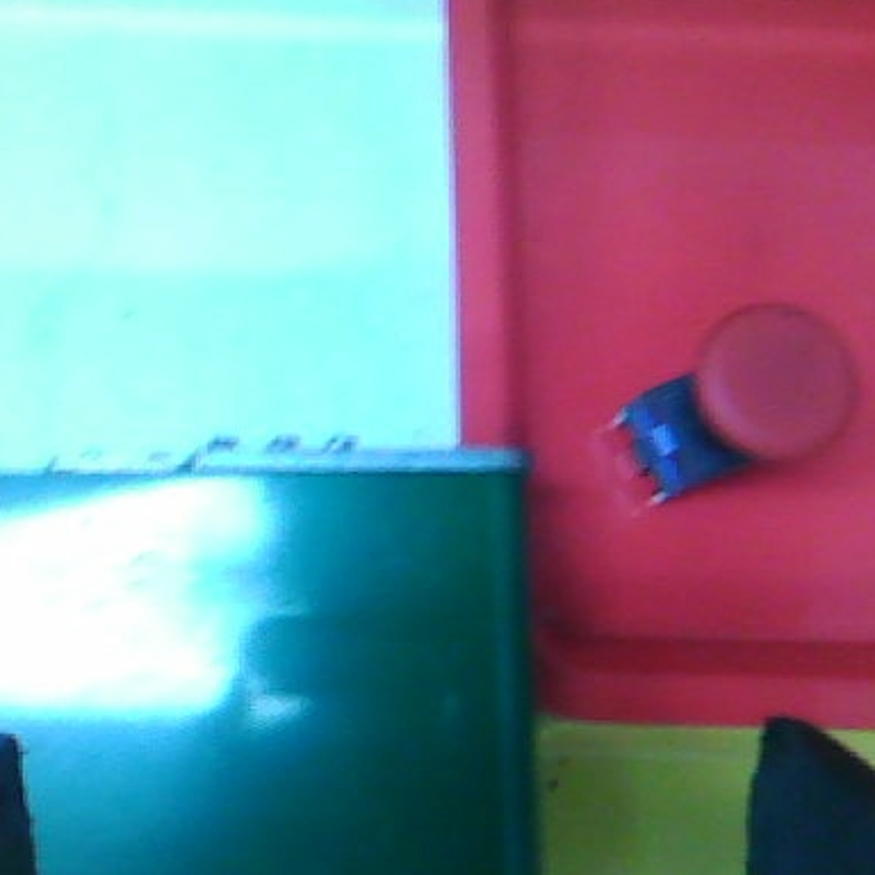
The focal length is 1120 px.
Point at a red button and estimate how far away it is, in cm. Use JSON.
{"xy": [775, 372], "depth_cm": 26.1}
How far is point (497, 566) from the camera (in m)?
0.261
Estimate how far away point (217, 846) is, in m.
0.249
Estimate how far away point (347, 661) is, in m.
0.256
